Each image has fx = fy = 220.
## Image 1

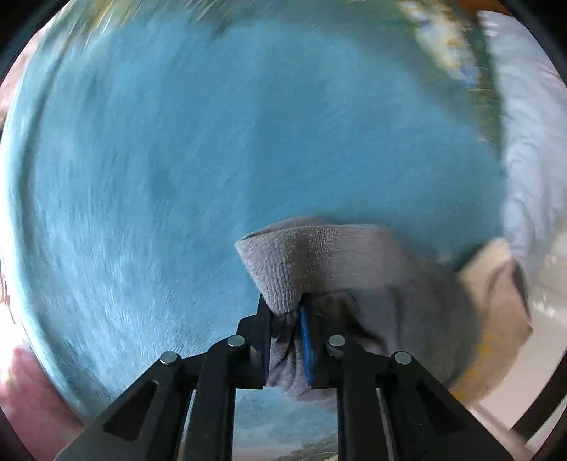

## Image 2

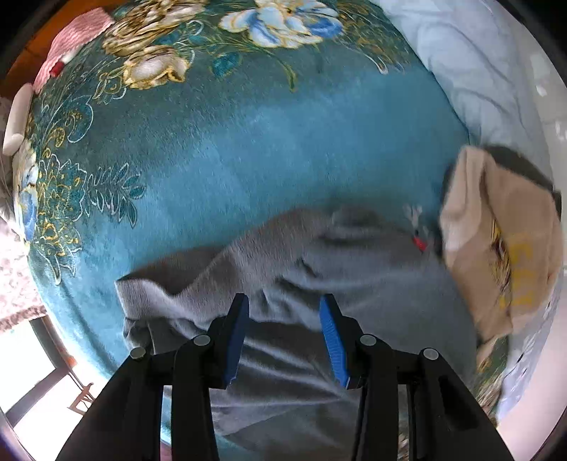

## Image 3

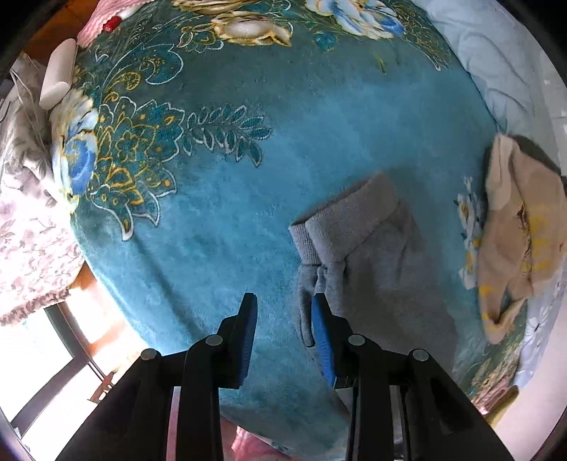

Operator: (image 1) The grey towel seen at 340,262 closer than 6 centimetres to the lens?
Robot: nope
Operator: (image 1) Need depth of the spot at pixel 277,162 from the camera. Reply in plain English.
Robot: Somewhere near 14.3 centimetres.
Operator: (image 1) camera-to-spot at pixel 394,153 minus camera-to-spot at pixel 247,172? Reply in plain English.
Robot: by 3.0 centimetres
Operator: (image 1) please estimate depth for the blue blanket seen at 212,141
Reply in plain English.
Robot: 12.7 centimetres from the camera.
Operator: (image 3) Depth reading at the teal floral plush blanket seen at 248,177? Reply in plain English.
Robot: Around 18.0 centimetres.
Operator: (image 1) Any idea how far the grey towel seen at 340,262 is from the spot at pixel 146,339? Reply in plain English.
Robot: Straight line: 15.8 centimetres.
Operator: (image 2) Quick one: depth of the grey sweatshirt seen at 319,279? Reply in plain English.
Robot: 17.5 centimetres from the camera.
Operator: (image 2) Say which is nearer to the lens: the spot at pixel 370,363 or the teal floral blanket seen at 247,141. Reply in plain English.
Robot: The spot at pixel 370,363 is closer to the camera.
